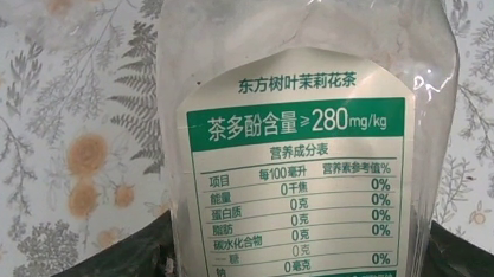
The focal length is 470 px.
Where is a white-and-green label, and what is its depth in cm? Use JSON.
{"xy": [297, 137], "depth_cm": 8.5}
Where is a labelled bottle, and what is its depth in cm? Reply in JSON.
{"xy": [308, 52], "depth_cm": 8.1}
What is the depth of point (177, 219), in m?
0.093
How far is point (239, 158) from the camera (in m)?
0.084
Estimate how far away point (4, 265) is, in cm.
39.9
